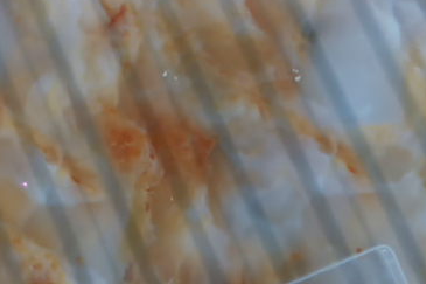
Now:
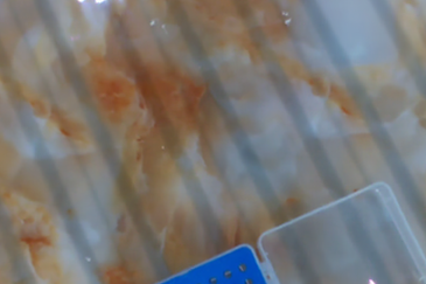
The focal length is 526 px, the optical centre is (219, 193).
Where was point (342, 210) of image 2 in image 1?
[346, 270]
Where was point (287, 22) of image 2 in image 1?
[297, 79]
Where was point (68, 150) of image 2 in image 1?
[78, 197]
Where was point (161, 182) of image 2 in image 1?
[169, 234]
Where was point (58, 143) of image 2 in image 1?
[69, 190]
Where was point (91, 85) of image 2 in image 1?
[103, 134]
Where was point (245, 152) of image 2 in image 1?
[252, 207]
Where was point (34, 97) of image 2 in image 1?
[46, 144]
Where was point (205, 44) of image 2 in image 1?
[217, 98]
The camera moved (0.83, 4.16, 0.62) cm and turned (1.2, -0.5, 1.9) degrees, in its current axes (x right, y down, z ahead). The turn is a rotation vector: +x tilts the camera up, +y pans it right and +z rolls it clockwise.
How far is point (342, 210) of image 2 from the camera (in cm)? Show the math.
Same point in image 1: (346, 270)
Lens distortion: small
With the camera's turn undone = (346, 270) rotated by (-1.2, 0.5, -1.9) degrees = (354, 277)
Parallax in y = 277 - 210 = 67 px
Pixels from centre = 277 - 193 = 84 px
Depth = (focal length * move down - pixels from centre * move ahead) / parallax = (526 * 4.16 - 84 * 0.62) / 67 = (2188.16 - 52.08) / 67 = 2136.08 / 67 = 31.9 cm
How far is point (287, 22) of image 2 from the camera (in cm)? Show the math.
Same point in image 1: (297, 79)
Lens distortion: small
With the camera's turn undone = (297, 79) rotated by (-1.2, 0.5, -1.9) degrees = (298, 88)
Parallax in y = 88 - 22 = 66 px
Pixels from centre = 88 - 193 = -105 px
Depth = (focal length * move down - pixels from centre * move ahead) / parallax = (526 * 4.16 - (-105) * 0.62) / 66 = (2188.16 - (-65.1)) / 66 = 2253.26 / 66 = 34.1 cm
